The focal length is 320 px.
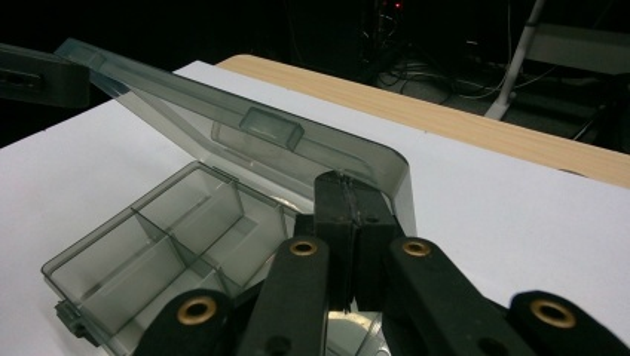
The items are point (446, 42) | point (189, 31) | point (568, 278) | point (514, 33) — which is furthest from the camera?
point (446, 42)

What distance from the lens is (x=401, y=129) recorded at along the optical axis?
0.364m

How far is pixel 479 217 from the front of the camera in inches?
10.50

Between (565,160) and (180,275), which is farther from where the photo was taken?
(565,160)

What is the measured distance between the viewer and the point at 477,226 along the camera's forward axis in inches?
10.24

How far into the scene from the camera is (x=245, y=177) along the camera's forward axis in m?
0.249

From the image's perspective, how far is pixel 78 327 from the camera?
190 millimetres

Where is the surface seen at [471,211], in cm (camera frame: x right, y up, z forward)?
(13.3, -2.9, 27.2)

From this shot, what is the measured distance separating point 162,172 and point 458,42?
1752mm

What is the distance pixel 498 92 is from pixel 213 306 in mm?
1804

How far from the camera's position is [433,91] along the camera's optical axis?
163.3 cm

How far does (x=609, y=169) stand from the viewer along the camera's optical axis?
1.066 feet

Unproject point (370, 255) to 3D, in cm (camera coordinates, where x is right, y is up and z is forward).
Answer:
(1.3, -1.8, 7.5)

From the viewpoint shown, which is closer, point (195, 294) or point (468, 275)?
point (195, 294)

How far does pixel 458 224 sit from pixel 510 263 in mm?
45

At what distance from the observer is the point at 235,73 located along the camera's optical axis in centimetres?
49.9

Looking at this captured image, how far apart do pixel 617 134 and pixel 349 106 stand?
0.677 meters
